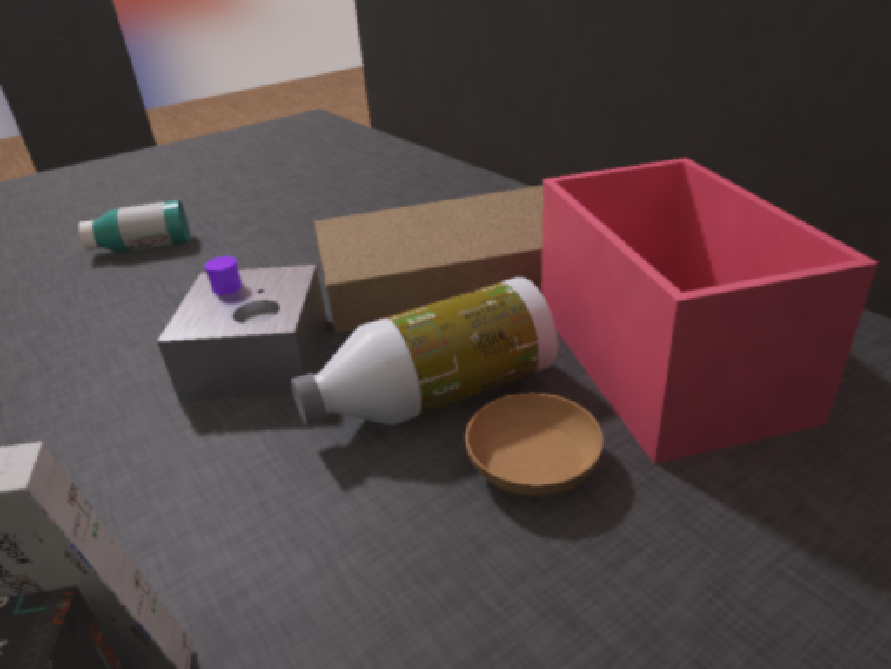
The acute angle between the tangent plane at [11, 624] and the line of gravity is 90°.
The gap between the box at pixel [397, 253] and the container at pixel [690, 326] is 2.0 centimeters.
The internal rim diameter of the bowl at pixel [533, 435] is 7.8 centimeters.
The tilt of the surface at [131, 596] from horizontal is 90°.
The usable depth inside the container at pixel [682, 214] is 10.7 centimeters.
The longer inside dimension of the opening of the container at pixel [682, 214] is 18.1 centimeters.
